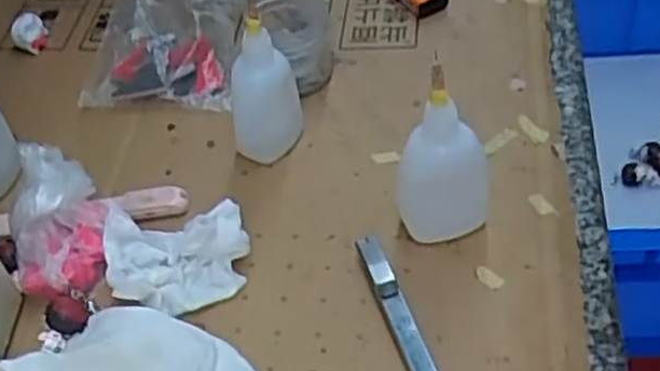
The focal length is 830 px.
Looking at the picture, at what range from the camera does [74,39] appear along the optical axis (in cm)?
59.9

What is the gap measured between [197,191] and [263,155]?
0.141 feet

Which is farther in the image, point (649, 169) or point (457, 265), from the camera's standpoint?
point (649, 169)

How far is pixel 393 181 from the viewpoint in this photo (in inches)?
18.19

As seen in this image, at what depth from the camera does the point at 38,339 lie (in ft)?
1.330

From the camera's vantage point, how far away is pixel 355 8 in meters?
0.582

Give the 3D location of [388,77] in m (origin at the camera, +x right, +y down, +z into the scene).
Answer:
(0.037, -0.068, 0.524)

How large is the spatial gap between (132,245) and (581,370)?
224 mm

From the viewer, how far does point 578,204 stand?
1.476ft

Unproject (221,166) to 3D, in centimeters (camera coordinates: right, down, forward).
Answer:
(-6.4, -1.1, 48.6)

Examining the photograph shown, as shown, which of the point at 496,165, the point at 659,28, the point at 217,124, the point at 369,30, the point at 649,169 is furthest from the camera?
the point at 659,28

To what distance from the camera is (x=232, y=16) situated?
0.566 meters

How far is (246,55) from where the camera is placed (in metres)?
0.444

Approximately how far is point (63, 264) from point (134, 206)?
5.8 centimetres

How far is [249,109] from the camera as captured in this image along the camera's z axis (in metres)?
0.459

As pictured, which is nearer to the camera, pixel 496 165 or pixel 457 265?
pixel 457 265

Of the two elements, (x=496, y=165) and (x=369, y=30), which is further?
(x=369, y=30)

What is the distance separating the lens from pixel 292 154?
1.578 feet

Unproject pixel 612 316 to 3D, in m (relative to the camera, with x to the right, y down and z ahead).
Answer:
(0.135, 0.063, 0.401)

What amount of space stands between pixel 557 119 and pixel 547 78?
35mm

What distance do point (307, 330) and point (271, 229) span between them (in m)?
0.069

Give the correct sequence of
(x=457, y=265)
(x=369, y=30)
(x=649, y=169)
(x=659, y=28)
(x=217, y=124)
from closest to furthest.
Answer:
(x=457, y=265) < (x=217, y=124) < (x=369, y=30) < (x=649, y=169) < (x=659, y=28)

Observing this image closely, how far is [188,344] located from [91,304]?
0.064m
